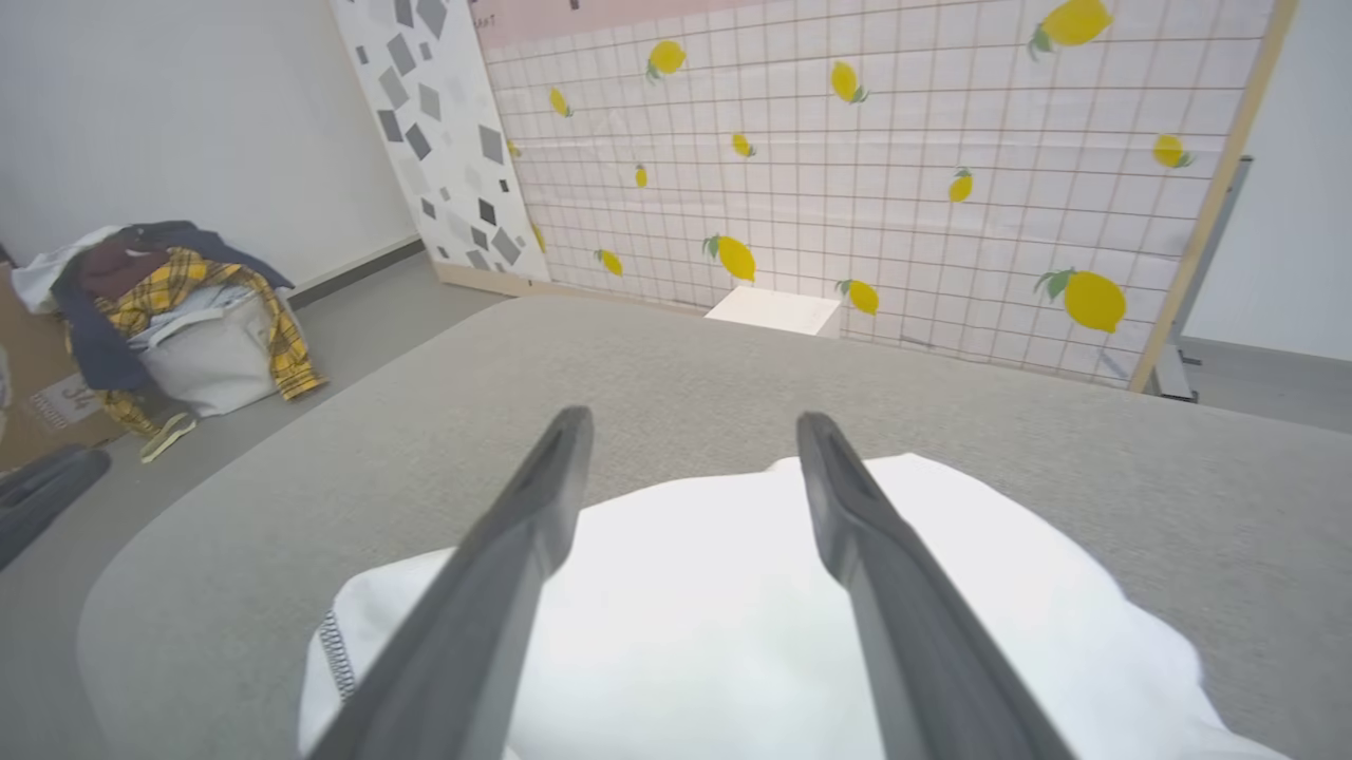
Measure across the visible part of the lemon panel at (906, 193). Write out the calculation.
Actual span ≈ 121.5 cm
Edge pixels: (523, 193), (1204, 193)
Apparent span = 1204 − 523 = 681 px
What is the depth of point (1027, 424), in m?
0.343
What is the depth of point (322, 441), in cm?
45.9
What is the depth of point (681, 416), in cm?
39.1
